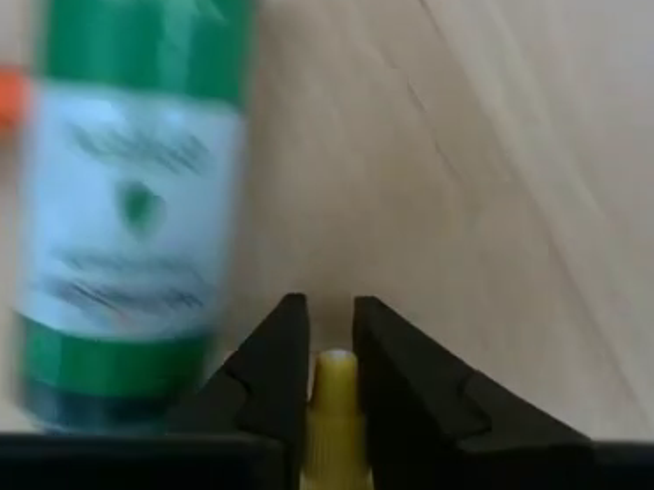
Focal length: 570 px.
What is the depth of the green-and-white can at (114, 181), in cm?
9.1
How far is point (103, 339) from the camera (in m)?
0.088
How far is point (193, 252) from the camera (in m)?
0.092
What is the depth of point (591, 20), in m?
0.097
